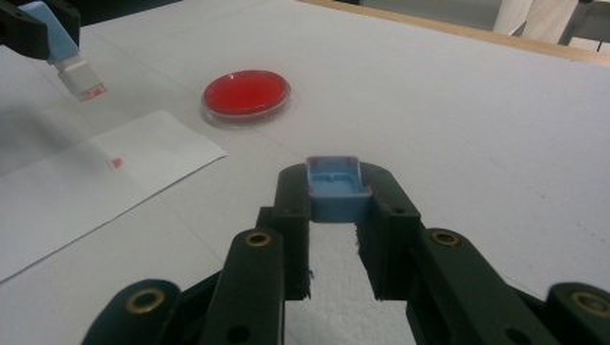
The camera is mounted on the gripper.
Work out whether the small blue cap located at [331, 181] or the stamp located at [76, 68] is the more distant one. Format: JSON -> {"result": "stamp"}
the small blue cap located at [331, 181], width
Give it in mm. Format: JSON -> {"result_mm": 18}
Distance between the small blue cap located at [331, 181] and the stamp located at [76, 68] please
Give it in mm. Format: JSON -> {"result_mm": 186}
